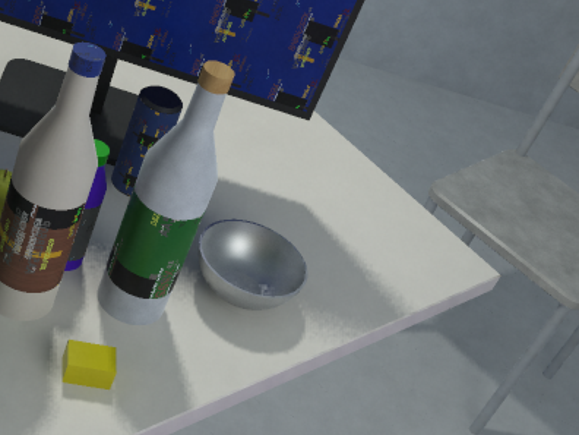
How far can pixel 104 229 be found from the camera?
1258mm

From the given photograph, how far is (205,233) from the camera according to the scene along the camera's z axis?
124.1 centimetres

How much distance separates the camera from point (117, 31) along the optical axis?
133.8 centimetres

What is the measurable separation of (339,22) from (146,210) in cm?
40.0

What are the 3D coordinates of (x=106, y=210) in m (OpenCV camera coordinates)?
(-0.218, -0.009, 1.286)

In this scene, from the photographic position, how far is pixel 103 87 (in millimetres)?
1395

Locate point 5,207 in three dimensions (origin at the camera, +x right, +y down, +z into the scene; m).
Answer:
(-0.275, -0.010, 1.039)

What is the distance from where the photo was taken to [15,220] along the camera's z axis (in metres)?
1.026

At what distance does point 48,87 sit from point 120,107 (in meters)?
0.098

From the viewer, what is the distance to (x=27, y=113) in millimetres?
1361

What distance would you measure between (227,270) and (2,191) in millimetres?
279

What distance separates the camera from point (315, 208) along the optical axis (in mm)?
1452

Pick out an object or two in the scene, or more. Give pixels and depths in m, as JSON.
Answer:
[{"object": "can", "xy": [145, 132], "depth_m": 1.266}, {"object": "bottle", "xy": [165, 208], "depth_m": 1.061}]

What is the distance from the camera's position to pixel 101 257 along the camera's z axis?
3.996 ft
